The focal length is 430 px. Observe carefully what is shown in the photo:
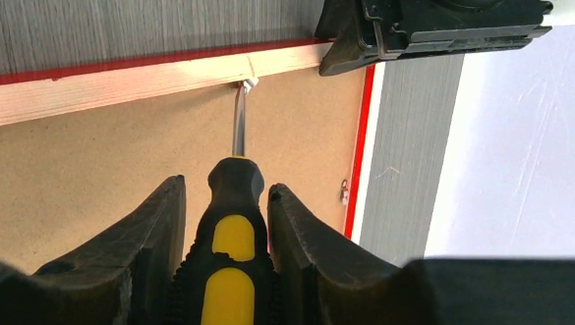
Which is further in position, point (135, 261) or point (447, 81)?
point (447, 81)

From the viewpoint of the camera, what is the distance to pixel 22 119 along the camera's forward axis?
15.6 centimetres

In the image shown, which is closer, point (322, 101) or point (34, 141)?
point (34, 141)

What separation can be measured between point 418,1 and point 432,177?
1.373 feet

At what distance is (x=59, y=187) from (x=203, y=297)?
0.13m

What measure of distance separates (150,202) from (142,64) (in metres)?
0.10

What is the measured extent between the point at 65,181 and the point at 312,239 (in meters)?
0.15

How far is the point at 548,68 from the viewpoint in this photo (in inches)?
20.78

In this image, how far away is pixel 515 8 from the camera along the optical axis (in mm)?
218

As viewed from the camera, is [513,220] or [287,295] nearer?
[287,295]

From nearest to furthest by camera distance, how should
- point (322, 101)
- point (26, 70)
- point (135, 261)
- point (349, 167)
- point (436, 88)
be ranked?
1. point (135, 261)
2. point (26, 70)
3. point (322, 101)
4. point (349, 167)
5. point (436, 88)

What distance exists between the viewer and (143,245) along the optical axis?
88 mm

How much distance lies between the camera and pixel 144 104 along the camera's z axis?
21.1 cm

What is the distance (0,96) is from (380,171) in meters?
0.38

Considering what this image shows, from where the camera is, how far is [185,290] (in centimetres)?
10.2

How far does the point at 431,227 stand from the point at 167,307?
1.980 feet

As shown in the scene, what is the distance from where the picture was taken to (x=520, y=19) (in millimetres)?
218

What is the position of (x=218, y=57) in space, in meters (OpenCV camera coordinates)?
(-0.038, -0.057, 0.227)

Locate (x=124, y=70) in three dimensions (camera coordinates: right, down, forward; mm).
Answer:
(-74, -42, 185)

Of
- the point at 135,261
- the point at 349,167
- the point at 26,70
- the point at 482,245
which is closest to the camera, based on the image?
the point at 135,261

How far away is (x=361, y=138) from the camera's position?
387mm

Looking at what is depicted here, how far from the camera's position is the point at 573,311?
35mm

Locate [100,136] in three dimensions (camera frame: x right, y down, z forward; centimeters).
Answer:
(-9.1, -1.2, 19.7)
